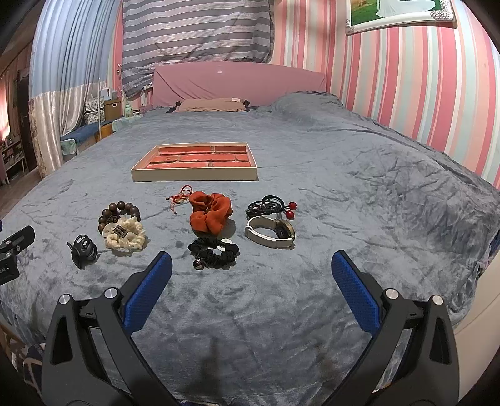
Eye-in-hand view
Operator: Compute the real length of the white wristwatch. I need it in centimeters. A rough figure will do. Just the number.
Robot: 8
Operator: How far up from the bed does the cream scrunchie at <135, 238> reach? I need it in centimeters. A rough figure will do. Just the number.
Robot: 3
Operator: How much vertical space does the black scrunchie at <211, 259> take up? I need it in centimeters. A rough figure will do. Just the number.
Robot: 2
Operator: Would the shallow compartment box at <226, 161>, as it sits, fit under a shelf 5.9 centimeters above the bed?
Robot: Yes
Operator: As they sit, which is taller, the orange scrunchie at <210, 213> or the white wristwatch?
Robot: orange scrunchie
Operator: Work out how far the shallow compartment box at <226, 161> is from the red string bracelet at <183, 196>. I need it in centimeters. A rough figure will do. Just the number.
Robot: 24
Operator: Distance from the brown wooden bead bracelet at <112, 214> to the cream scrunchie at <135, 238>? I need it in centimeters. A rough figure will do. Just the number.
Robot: 12
